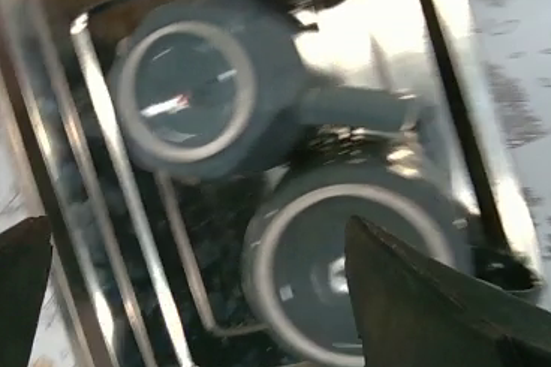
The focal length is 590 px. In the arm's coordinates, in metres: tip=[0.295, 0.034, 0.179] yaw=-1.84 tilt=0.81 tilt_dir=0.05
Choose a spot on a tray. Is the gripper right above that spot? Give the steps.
Tray: at (29, 111)
Where the gripper would land: (271, 177)
Offset right in the image ~ -0.161 m
Offset up in the image ~ 0.022 m
Image right, in the arm's axes = (cos(yaw), sin(yaw)) = (cos(-1.84), sin(-1.84)) = (-0.266, -0.964)
Image up, in the arm's axes = (-sin(yaw), cos(yaw)) = (0.964, -0.266)
Move = offset right * image right + offset up * image up = -0.161 * (-0.266, -0.964) + 0.022 * (0.964, -0.266) = (0.064, 0.149) m
New position = tip + move = (0.295, 0.034) + (0.064, 0.149) = (0.359, 0.183) m
Distance to move = sqrt(0.064**2 + 0.149**2) = 0.162 m
Lined up (within 0.02 m)? 0.162 >= 0.02, so no
